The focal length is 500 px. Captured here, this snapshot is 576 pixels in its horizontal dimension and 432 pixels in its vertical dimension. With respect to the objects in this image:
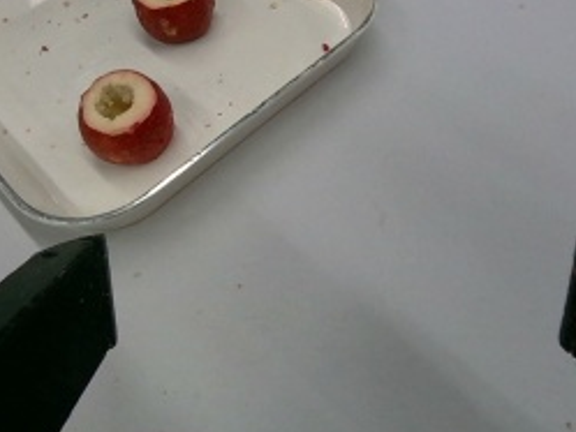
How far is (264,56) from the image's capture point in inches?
7.64

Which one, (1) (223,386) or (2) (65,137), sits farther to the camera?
(2) (65,137)

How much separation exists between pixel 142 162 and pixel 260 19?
8.0cm

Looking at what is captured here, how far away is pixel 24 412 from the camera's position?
67 mm

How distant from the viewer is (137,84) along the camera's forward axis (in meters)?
0.163

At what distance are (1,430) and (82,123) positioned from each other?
11.7cm

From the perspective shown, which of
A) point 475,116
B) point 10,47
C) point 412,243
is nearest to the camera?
point 412,243

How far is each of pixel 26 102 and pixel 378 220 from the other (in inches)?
5.43

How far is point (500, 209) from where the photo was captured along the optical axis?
0.532 ft

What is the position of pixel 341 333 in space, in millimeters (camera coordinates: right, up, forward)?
(15, -34, 146)

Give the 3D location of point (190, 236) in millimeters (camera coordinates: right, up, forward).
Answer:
(-31, -7, 163)

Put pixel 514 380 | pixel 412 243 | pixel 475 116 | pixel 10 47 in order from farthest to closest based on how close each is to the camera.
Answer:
pixel 10 47, pixel 475 116, pixel 412 243, pixel 514 380

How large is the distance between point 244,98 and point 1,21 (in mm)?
114

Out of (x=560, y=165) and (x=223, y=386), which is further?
(x=560, y=165)

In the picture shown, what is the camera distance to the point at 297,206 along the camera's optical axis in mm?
166

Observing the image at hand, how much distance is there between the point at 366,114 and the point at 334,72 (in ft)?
0.077

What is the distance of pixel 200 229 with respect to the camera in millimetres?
164

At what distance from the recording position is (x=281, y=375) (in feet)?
0.462

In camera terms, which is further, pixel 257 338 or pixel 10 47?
pixel 10 47

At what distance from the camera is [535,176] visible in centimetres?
16.7

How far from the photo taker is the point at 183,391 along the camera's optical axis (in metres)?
0.140

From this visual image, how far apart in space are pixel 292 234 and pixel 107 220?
5.6 centimetres

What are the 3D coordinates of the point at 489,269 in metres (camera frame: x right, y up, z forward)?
(0.061, -0.016, 0.153)
